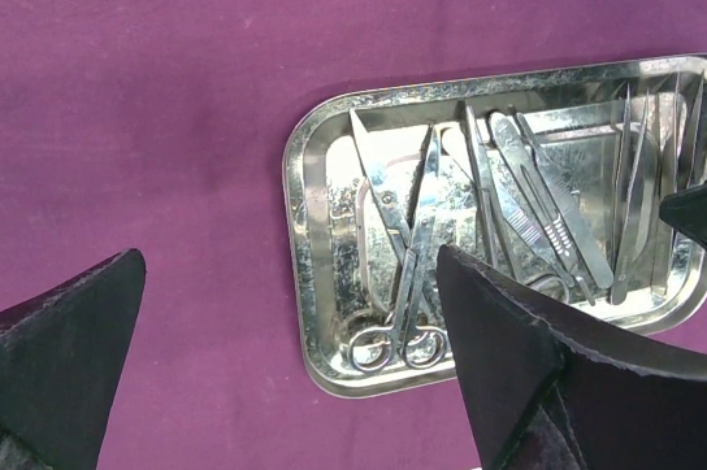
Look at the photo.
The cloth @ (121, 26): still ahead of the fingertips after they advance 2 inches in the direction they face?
Yes.

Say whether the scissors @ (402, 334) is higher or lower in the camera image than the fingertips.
The scissors @ (402, 334) is lower in the camera image.

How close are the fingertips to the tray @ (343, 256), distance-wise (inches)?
Estimated at 4.3 inches.

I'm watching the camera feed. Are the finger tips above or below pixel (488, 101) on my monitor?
The finger tips appear below pixel (488, 101) in the image.

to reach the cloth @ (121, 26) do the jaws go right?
No.

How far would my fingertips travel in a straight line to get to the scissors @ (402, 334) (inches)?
That's about 5.9 inches.

